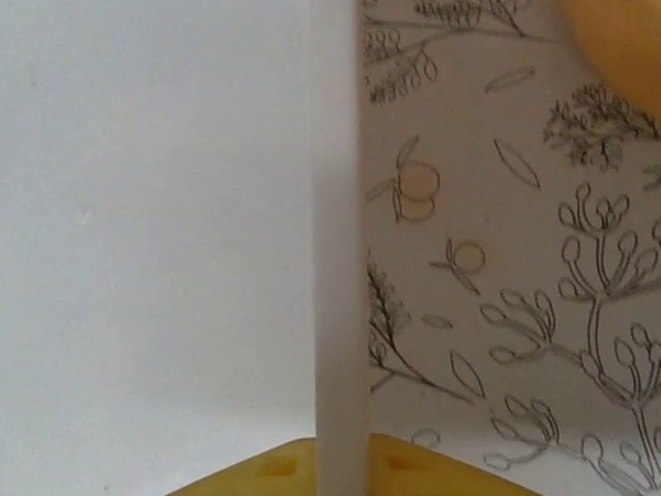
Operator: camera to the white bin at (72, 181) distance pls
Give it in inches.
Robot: 6.0
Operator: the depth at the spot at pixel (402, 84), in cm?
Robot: 13.5
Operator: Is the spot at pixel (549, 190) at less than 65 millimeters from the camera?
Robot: nope
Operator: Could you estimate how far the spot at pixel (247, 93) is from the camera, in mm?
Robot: 143
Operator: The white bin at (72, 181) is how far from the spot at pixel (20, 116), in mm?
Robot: 24
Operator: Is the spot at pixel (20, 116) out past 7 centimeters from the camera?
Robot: yep
